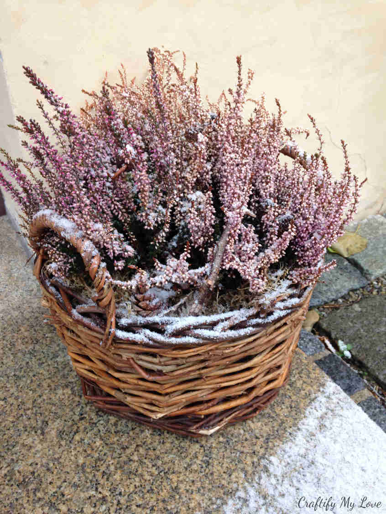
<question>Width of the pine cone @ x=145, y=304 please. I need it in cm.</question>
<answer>about 3.3 cm</answer>
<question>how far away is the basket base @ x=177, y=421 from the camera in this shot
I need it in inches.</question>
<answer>about 28.1 in</answer>
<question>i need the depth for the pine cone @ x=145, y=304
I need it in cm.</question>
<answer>about 62.2 cm</answer>
